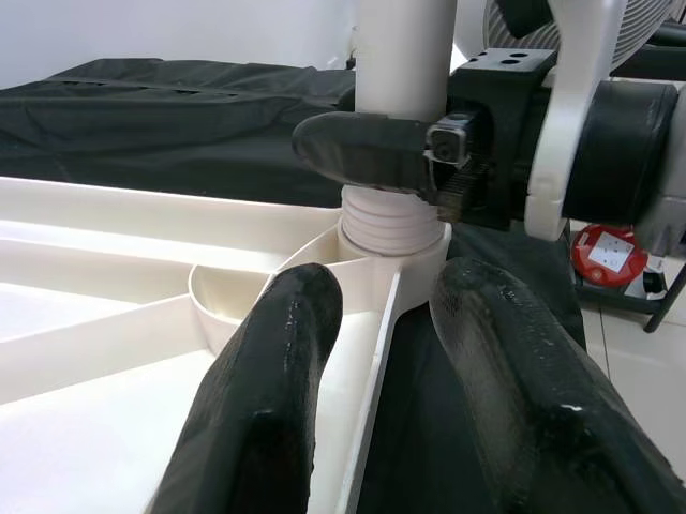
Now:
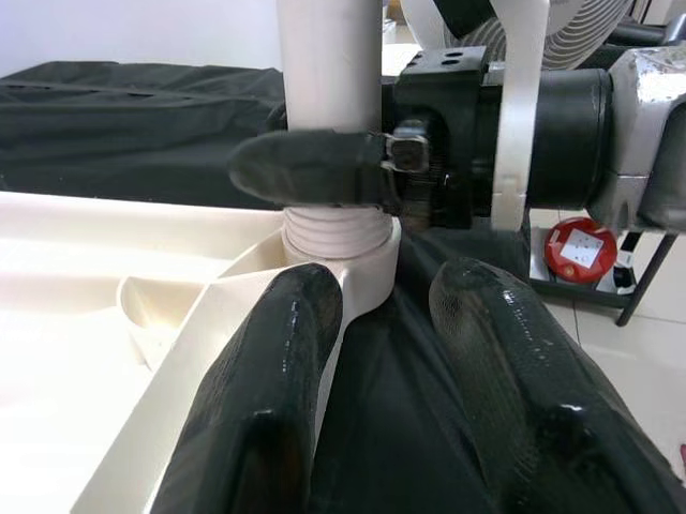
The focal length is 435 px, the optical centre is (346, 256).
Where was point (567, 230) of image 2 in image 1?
[596, 233]
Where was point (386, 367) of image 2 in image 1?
[435, 361]
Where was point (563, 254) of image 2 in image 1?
[591, 257]
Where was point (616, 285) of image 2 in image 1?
[646, 290]
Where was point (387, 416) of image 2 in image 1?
[438, 406]
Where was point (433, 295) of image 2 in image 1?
on the gripper
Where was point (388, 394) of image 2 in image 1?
[438, 386]
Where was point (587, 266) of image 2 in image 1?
[616, 270]
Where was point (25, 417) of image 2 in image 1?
[108, 392]
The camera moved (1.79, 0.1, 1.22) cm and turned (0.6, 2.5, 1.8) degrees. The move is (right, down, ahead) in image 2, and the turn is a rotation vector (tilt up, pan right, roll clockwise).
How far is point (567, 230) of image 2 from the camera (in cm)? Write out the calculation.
Match in image 1: (596, 233)
Lens distortion: small
Corrected for the turn = (596, 233) rotated by (-0.6, -2.5, -1.8) degrees = (570, 231)
Parallax in x = 570 − 567 = 3 px, too small to triangulate
Depth by eye ≈ 106.3 cm
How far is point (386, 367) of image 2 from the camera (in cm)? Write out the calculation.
Match in image 1: (435, 361)
Lens distortion: small
Corrected for the turn = (435, 361) rotated by (-0.6, -2.5, -1.8) degrees = (419, 362)
Parallax in x = 419 − 386 = 33 px
Pixels from centre = 419 − 346 = 73 px
Depth = (focal length × move right − pixels from centre × move ahead) ÷ parallax = (435 × 1.79 − 73 × 1.22) ÷ 33 = (778.65 − 89.06) ÷ 33 = 689.59 ÷ 33 = 20.9 cm
